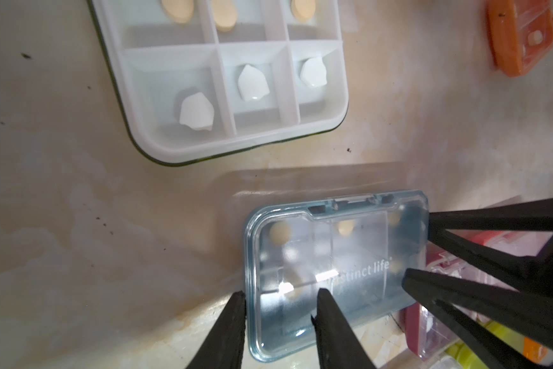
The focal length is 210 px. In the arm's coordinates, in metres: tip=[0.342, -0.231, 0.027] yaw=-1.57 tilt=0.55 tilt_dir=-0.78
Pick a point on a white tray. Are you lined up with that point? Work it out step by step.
White tray: pixel (170, 60)
Spot straight below the gripper: (274, 304)
Error right in the image ≈ -0.039 m
Error up in the image ≈ 0.094 m
Image right, in the arm's axes = (cos(yaw), sin(yaw)) = (cos(-1.57), sin(-1.57)) = (0.001, -1.000)
Image up, in the arm's axes = (-sin(yaw), cos(yaw)) = (1.000, 0.001)
Move = error right * image right + error up * image up = -0.039 * (0.001, -1.000) + 0.094 * (1.000, 0.001) = (0.094, 0.039) m
Target = tip + move = (0.342, -0.231) + (0.094, 0.039) = (0.436, -0.192) m
Length of the move = sqrt(0.094^2 + 0.039^2) = 0.102 m
Lined up (within 0.02 m)? 0.102 >= 0.02, so no
